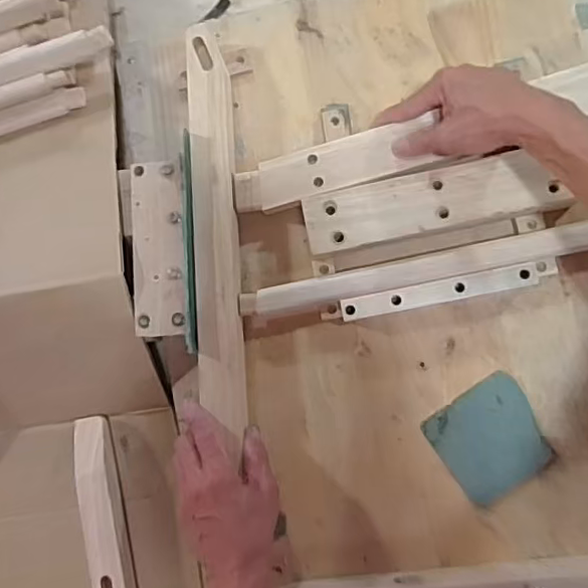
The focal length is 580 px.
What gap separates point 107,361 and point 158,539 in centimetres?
19.6

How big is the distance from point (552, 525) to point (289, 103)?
0.484m

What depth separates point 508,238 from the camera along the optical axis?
21.80 inches

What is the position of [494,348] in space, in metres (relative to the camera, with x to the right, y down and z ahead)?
(0.192, 0.052, 0.566)

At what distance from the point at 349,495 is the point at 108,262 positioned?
32.0 cm

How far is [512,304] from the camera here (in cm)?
56.3

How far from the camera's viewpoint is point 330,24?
599 millimetres

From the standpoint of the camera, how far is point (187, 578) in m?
0.614

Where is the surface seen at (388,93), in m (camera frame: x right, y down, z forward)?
(0.098, -0.207, 0.593)

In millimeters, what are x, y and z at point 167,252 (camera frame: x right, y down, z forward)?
(-122, -40, 548)

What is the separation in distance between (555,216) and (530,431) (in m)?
0.207

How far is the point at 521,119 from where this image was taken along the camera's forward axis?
0.447 metres

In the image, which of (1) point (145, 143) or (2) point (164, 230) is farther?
(1) point (145, 143)

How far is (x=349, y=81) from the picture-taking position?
0.598 m

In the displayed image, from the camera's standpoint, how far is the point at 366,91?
596mm

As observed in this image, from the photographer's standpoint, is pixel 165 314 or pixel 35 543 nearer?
pixel 165 314

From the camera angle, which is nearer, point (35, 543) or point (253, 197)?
point (253, 197)

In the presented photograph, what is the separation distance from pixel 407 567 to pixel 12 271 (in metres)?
0.470

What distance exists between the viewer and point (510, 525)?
1.822 ft

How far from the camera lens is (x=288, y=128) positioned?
60.4cm

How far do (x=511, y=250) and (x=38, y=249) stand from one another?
45.2 cm
